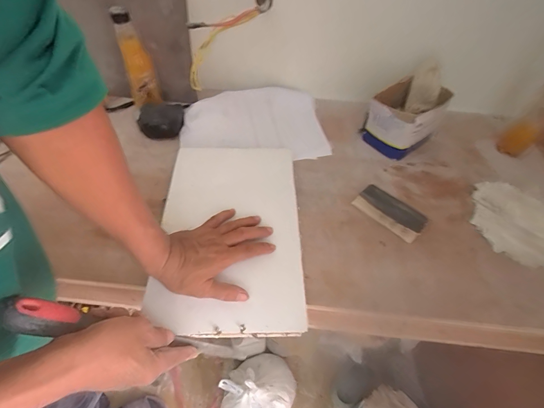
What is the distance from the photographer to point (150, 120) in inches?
23.81

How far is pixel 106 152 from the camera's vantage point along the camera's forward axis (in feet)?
0.963

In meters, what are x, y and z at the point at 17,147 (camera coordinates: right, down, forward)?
(-0.212, -0.047, 0.259)

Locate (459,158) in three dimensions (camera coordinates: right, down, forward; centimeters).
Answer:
(39.1, -9.5, 64.5)

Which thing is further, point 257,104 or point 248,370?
point 248,370

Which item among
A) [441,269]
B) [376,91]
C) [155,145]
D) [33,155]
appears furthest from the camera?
[155,145]

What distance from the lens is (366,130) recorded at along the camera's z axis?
622 mm

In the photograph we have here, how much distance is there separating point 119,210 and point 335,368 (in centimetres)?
96.1

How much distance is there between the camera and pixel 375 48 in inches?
21.43

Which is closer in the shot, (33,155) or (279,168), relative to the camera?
(33,155)

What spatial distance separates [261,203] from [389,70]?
307 mm

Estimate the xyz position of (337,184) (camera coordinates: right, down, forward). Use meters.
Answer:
(0.119, -0.034, 0.561)

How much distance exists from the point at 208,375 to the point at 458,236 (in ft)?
2.965

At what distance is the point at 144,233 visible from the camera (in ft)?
1.173

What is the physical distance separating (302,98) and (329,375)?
884mm

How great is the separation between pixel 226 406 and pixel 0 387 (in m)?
0.871

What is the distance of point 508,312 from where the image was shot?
0.426 meters

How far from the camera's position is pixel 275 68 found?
708mm

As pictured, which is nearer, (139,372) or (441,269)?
(139,372)

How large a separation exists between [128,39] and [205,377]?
0.998 meters

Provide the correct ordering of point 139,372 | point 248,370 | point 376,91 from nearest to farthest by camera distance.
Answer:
point 139,372 → point 376,91 → point 248,370

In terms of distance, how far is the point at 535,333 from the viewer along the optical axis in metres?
0.437

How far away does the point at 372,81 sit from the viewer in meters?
0.565
